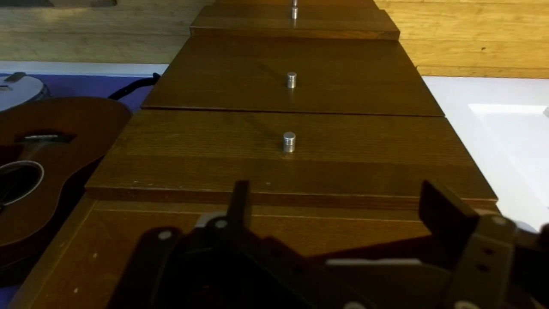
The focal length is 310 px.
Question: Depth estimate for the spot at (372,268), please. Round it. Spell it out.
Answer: Ten centimetres

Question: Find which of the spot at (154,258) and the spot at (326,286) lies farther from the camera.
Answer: The spot at (154,258)

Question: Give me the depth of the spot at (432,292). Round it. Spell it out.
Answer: Eight centimetres

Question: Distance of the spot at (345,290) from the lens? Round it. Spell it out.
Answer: Eight centimetres

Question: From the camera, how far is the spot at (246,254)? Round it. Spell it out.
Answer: Nine centimetres

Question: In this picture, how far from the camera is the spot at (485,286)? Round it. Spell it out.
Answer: Eight centimetres

